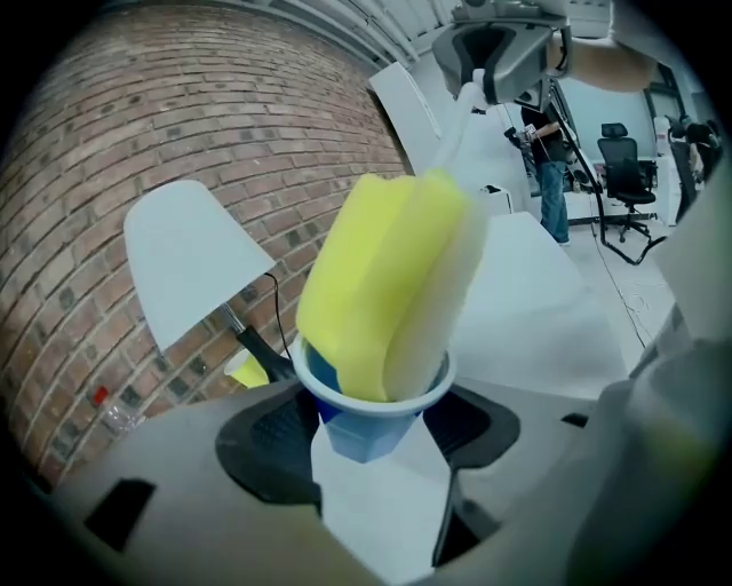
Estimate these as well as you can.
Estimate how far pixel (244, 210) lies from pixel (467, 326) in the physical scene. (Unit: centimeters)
It comes to 54.2 centimeters.
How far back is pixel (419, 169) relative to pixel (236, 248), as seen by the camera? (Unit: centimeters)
Approximately 91.2 centimeters.
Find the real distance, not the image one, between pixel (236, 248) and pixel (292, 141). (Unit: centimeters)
About 54.5 centimeters apart.
